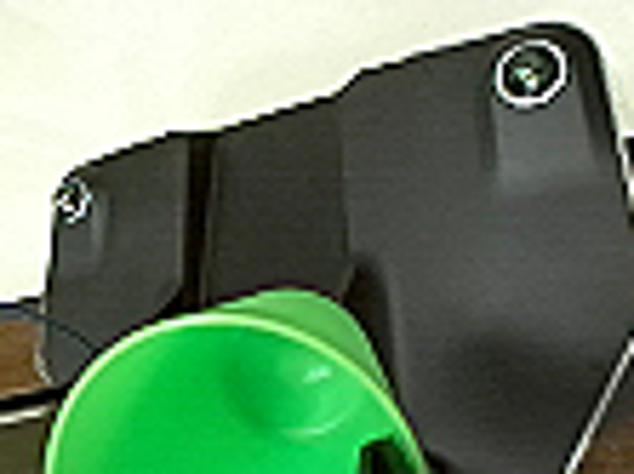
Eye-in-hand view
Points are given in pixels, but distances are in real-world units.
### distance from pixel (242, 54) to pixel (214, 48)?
65 mm

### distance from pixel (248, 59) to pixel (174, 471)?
846 mm

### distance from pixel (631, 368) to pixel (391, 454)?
314 mm

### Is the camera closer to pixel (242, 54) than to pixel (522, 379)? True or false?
false

